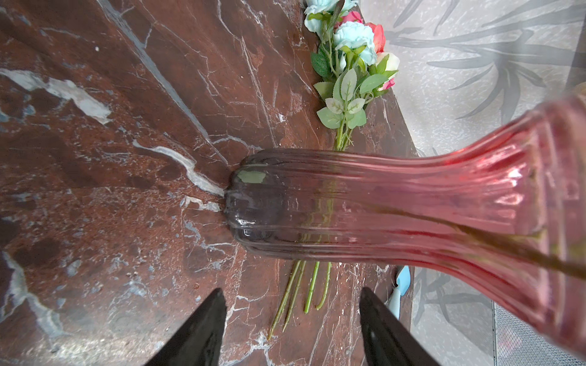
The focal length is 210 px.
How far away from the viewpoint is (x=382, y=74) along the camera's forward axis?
367 millimetres

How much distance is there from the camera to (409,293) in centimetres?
67.3

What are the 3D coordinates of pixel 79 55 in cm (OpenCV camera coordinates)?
(-14.0, -7.8, 13.5)

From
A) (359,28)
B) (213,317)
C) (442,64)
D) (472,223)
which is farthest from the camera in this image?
(442,64)

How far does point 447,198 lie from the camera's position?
10.9 cm

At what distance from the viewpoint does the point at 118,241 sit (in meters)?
0.146

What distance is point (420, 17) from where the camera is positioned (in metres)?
0.470

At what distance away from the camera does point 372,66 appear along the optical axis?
13.29 inches

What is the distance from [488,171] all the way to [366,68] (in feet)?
0.963

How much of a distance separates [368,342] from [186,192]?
0.166 meters

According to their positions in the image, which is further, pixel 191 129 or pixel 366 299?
pixel 191 129

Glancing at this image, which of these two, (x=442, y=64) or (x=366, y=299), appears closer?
(x=366, y=299)

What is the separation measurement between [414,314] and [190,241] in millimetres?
842

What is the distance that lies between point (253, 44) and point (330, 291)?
0.348 m

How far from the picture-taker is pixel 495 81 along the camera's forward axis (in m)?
0.541

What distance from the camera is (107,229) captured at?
0.142m

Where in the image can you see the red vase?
(396, 206)

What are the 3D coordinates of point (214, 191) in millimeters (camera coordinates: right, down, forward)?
(-75, 9, 199)
